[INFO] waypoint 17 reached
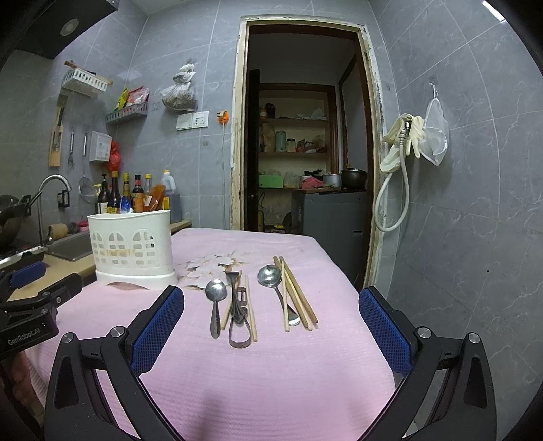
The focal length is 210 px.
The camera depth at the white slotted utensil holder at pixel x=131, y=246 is 29.2 cm.
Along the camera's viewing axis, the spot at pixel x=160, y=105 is 88.9 cm out.
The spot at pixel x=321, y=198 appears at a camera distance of 131.0 cm.
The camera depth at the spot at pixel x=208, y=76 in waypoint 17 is 85.4 cm.
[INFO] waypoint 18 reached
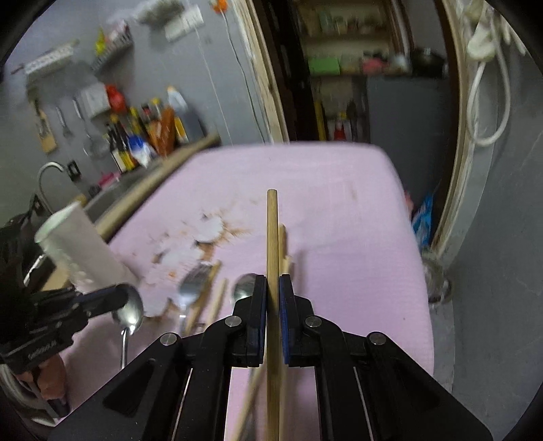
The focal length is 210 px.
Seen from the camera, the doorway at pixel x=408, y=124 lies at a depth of 76.5 cm.
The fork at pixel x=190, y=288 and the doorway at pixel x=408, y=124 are 110.8 cm apart.
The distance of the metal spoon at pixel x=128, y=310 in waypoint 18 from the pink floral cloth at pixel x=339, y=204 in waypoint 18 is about 25.5 cm.
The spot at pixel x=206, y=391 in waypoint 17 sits 13.0 cm from the camera.
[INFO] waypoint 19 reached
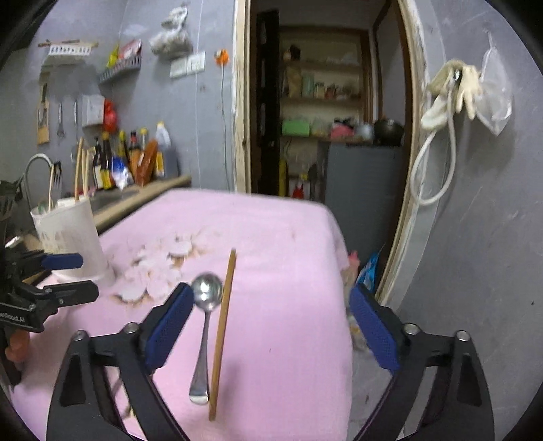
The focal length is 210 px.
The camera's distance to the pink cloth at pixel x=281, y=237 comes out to 35.9 cm.
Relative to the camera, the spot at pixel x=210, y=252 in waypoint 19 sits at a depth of 32.8 cm.
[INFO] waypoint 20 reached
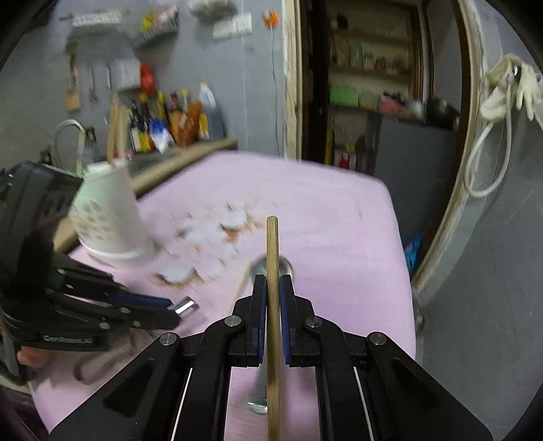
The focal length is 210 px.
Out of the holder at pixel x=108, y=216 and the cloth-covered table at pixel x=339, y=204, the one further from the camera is the cloth-covered table.
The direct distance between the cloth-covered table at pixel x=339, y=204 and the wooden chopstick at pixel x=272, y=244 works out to 23.0 cm.
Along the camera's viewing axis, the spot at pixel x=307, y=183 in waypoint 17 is 198.5 cm out.
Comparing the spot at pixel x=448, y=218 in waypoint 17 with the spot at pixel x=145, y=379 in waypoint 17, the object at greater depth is the spot at pixel x=448, y=218 in waypoint 17.
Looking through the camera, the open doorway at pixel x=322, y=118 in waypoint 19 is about 178.8 cm away.
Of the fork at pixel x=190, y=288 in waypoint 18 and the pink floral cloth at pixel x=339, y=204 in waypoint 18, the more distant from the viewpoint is the pink floral cloth.
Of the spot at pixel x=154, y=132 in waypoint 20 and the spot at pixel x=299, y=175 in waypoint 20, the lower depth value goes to the spot at pixel x=299, y=175 in waypoint 20.
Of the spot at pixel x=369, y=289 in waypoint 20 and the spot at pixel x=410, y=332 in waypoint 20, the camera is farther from the spot at pixel x=369, y=289 in waypoint 20.
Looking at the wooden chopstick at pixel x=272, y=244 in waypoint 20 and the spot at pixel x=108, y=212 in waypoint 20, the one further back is the spot at pixel x=108, y=212 in waypoint 20.
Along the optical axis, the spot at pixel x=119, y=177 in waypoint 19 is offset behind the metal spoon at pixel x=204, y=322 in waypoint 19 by 51.4 cm.
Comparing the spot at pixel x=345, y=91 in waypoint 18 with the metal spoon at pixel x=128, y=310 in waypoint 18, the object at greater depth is the spot at pixel x=345, y=91 in waypoint 18.
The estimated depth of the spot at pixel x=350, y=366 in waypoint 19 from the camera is 15.5 cm.
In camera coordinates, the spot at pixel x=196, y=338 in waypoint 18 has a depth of 7.1 cm.
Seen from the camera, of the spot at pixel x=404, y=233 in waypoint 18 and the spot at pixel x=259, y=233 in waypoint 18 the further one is the spot at pixel x=259, y=233 in waypoint 18.
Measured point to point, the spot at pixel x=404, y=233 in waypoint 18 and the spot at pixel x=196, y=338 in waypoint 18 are 20.6 cm apart.
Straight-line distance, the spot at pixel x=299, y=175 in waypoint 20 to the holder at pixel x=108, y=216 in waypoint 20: 36.2 cm.
